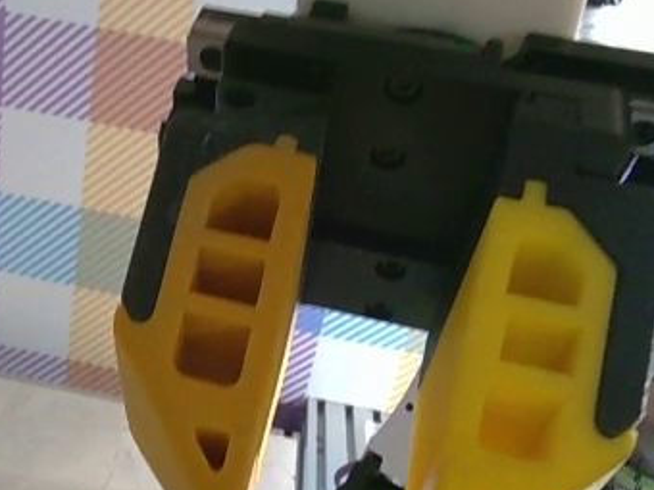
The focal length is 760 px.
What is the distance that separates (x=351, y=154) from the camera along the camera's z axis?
0.497ft

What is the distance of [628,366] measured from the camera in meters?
0.118

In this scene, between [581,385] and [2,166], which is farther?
[2,166]

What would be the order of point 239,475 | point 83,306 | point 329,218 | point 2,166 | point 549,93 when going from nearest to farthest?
point 239,475 < point 549,93 < point 329,218 < point 2,166 < point 83,306

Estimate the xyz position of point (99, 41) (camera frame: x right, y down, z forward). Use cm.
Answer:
(-21.1, -18.9, 69.0)

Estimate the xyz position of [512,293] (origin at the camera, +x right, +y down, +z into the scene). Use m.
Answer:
(0.030, 0.008, 0.131)

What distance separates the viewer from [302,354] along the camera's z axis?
800mm

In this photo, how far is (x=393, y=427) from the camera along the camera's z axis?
0.461m

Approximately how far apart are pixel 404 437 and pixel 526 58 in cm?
34.1

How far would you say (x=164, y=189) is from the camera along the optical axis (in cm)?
12.7

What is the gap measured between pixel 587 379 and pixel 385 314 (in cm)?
6.1

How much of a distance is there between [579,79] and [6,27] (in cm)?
66.1

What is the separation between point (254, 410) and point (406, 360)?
0.705m

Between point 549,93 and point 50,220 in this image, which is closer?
point 549,93

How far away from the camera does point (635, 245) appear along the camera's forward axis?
0.128 m

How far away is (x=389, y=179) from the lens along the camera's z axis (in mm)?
154

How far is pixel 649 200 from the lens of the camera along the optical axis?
0.131 meters

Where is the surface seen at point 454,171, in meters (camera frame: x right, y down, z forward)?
(0.024, -0.014, 0.150)

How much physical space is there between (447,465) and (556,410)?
19 millimetres

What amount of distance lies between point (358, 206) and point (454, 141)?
0.025m

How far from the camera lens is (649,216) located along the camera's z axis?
13.0 centimetres

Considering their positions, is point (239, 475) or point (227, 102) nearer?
point (239, 475)

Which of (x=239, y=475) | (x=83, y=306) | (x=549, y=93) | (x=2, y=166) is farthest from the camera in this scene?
(x=83, y=306)
